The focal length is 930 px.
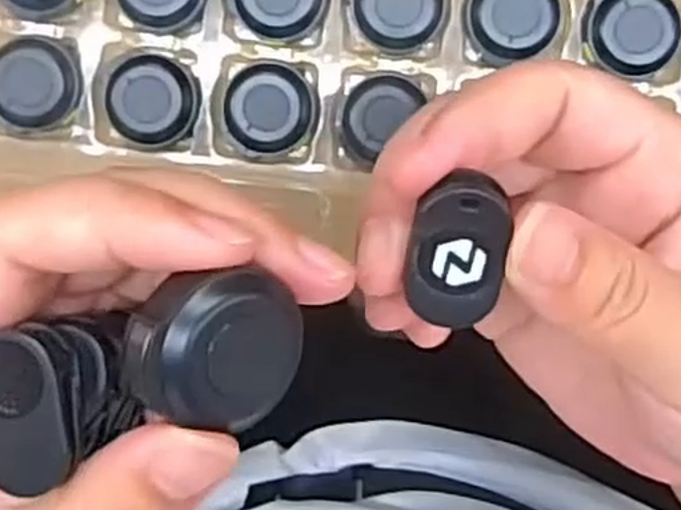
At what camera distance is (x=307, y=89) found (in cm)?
29.1

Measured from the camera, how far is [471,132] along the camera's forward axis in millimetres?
169

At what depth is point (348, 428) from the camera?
0.426 metres

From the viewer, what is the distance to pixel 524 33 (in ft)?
0.933

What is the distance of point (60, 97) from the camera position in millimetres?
292

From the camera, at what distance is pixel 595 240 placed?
17.0cm

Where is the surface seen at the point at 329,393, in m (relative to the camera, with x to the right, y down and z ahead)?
(-0.004, 0.062, 0.429)

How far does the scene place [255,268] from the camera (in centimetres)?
16.5

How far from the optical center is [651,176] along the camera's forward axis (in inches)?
7.30

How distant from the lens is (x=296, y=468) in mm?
416
